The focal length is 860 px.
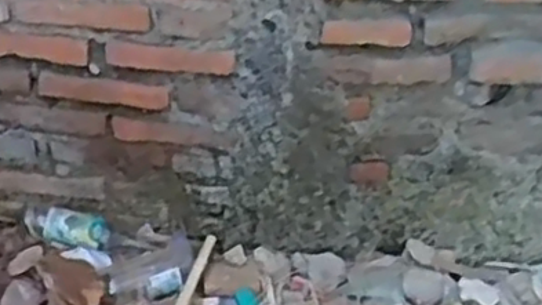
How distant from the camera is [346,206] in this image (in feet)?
5.069

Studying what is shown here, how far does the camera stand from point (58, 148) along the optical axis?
153.1cm

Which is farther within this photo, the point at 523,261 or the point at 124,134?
the point at 523,261

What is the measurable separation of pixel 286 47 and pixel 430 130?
0.309m

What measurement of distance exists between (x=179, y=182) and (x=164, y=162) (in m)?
0.050

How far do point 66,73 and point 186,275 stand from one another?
1.311ft

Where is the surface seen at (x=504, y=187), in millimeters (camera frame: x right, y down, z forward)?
(429, 63, 1583)

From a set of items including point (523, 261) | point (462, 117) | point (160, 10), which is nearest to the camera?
point (160, 10)

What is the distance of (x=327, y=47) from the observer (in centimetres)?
139.8

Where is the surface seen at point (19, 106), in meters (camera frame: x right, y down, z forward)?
(-0.435, -0.079, 1.495)

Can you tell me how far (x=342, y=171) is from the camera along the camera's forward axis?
1.514 m

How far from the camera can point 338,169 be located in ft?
4.953

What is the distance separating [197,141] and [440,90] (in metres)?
0.431

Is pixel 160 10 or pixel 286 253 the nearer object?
pixel 160 10

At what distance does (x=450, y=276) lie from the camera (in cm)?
153.9

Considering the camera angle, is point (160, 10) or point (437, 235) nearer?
point (160, 10)

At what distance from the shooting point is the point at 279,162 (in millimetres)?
1494

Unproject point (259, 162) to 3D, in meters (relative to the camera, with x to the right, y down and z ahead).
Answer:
(-0.019, 0.017, 1.492)

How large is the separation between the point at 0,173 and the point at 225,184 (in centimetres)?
41.1

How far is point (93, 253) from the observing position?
4.993 ft

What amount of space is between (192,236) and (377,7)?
1.761ft

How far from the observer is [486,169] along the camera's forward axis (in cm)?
155.8

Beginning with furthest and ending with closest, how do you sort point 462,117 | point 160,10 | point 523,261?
point 523,261 > point 462,117 > point 160,10
